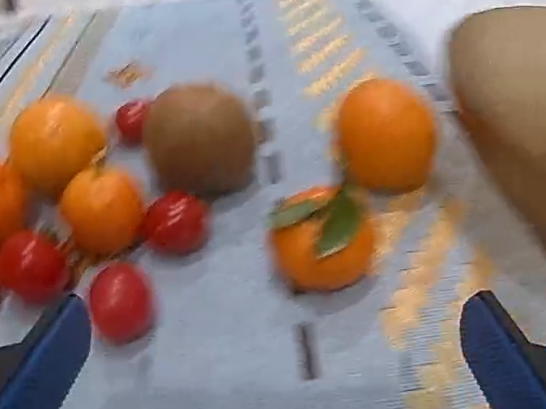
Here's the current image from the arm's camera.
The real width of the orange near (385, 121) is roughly 50 millimeters.
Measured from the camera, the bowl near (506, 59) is 295 millimeters away.
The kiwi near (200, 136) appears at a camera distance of 235 millimeters.
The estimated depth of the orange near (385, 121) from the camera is 234 millimeters.
